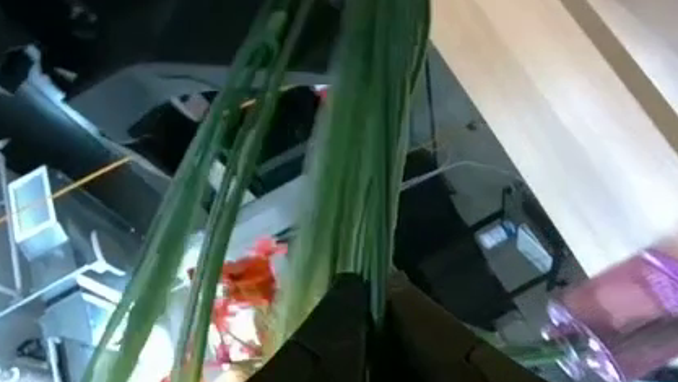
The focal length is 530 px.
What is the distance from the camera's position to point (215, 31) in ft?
0.393

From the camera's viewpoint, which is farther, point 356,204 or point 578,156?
point 578,156

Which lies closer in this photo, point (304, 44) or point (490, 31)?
point (304, 44)

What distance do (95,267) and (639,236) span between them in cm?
334.0

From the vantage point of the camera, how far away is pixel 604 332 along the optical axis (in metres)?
0.294

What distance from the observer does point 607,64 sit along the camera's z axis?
0.276m

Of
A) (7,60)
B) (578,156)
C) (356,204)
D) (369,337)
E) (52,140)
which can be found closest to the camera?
(369,337)

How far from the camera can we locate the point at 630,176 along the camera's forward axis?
306mm

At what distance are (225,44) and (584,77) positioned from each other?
24.6 centimetres

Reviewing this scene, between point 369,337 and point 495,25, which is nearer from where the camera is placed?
point 369,337

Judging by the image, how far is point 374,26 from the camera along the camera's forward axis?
0.101 metres

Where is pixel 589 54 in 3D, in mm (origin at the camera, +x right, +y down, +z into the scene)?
(132, -72, 285)

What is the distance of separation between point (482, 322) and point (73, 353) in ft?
8.724

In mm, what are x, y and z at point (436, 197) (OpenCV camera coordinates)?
(739, 53, 4060)

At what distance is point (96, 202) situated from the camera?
12.016 feet

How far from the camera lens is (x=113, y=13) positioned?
0.136 m

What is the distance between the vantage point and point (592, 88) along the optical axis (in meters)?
0.297

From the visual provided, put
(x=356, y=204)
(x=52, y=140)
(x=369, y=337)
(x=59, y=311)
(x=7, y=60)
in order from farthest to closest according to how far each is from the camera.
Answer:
(x=52, y=140)
(x=59, y=311)
(x=7, y=60)
(x=356, y=204)
(x=369, y=337)

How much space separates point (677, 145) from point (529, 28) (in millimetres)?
113

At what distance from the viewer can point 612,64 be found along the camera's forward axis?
0.274 m

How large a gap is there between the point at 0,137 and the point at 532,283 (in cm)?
365.4

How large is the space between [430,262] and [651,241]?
11.796 ft

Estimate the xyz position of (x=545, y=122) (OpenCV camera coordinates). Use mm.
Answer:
(142, -47, 371)
